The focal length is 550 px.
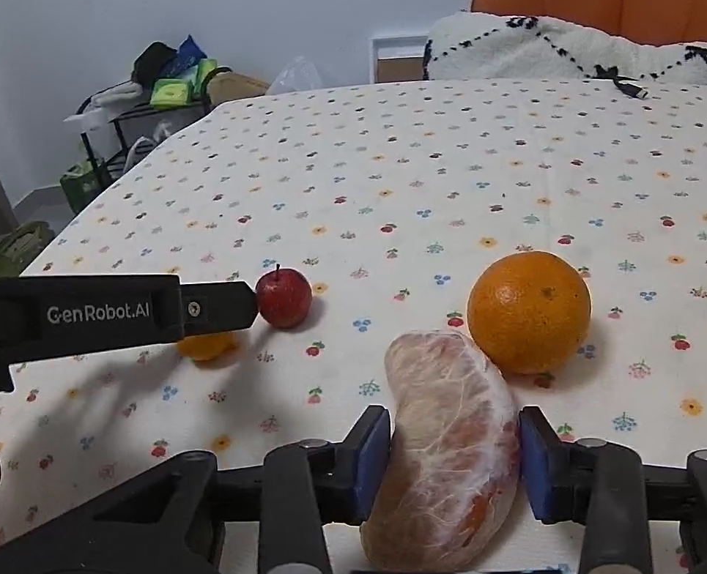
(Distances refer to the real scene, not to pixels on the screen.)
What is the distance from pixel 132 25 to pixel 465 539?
2.187 meters

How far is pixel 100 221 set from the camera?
0.365 meters

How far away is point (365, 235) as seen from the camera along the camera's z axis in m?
0.280

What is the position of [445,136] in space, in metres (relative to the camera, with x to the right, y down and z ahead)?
(0.061, -0.105, 0.366)

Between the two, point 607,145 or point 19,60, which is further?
point 19,60

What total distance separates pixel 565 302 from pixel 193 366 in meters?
0.152

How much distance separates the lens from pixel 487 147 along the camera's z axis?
34.2cm

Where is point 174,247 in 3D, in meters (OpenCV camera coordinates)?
(-0.106, -0.023, 0.310)

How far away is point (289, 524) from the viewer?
0.071 metres

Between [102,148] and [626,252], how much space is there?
2205mm

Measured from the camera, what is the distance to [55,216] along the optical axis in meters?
2.366

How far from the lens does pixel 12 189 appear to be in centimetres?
243.7

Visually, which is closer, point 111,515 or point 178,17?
point 111,515

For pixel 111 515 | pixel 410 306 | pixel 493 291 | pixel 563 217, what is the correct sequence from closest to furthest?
pixel 111 515 → pixel 493 291 → pixel 410 306 → pixel 563 217

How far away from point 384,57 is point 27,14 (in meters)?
1.659

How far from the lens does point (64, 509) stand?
0.174 meters

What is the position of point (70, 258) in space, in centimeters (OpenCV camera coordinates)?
(-19.0, -1.8, 32.9)

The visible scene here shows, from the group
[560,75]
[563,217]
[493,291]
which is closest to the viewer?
[493,291]

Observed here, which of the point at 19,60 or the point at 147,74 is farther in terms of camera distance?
the point at 19,60

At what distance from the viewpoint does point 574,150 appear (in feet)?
1.054

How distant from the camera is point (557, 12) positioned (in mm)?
797

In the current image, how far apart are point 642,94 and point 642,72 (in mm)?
368

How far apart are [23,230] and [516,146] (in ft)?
8.743
